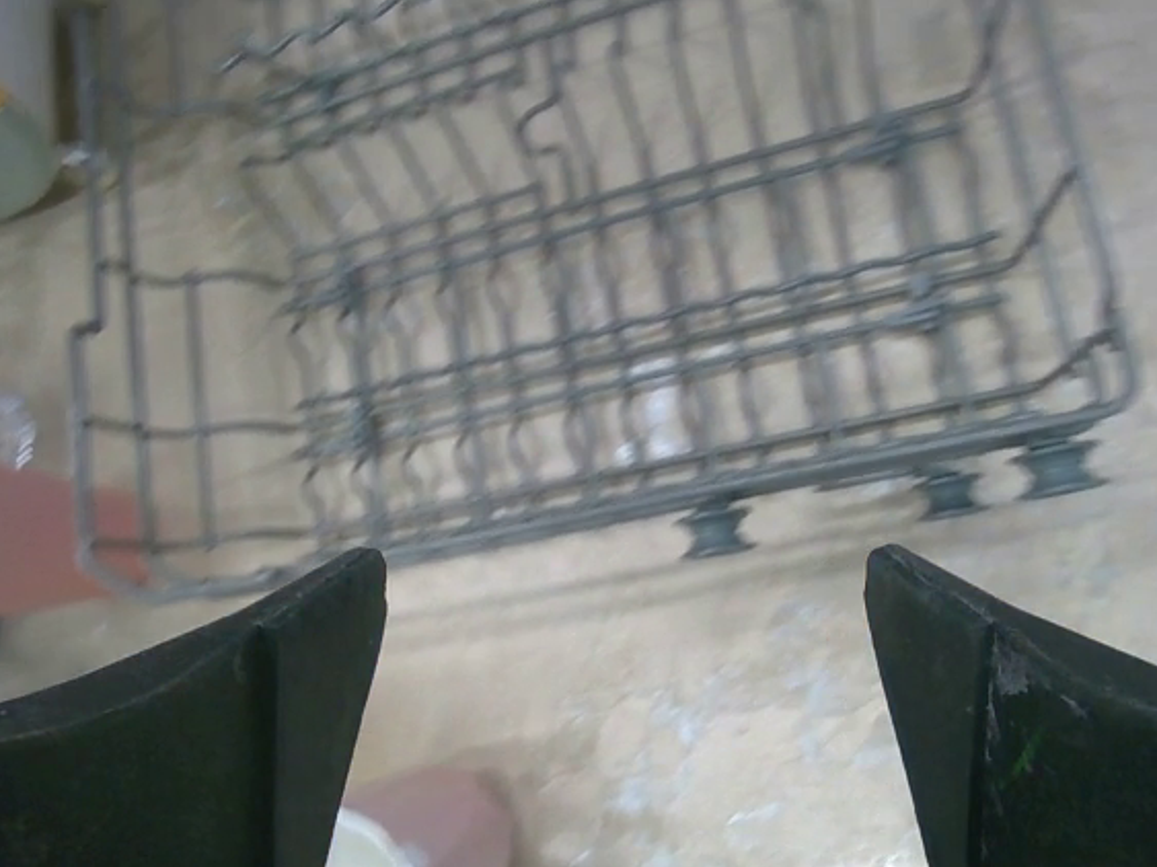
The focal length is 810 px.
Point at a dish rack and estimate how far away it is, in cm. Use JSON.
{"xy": [590, 251], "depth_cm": 41.5}
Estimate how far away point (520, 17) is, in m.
0.44
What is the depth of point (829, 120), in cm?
39.3
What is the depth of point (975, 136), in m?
0.38
